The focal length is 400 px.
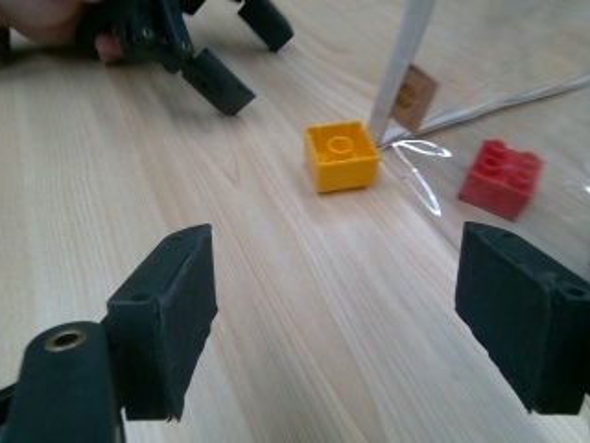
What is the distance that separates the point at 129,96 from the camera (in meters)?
0.27

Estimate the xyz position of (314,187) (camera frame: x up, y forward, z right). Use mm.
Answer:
(18, 214, 11)

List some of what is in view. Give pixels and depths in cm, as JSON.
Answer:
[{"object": "yellow block", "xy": [340, 155], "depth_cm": 20.4}, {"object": "red block", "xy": [500, 178], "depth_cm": 19.6}]

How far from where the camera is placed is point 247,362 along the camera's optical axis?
0.511 ft

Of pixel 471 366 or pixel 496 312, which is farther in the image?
pixel 471 366

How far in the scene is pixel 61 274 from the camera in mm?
181

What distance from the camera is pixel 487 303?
0.09 meters

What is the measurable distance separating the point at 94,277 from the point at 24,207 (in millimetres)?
64

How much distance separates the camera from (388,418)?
0.468ft

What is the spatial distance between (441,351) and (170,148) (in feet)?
0.59

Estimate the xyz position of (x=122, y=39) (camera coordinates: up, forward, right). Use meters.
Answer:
(0.101, 0.224, -0.096)

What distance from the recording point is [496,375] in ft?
0.50

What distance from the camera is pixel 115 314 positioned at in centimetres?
6.6

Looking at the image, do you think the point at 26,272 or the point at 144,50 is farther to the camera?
the point at 144,50

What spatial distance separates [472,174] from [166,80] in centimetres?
21.3

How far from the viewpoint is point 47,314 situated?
0.553ft

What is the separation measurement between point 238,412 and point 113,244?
10.0 centimetres

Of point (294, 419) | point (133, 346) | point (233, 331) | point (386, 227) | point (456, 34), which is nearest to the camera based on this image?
point (133, 346)
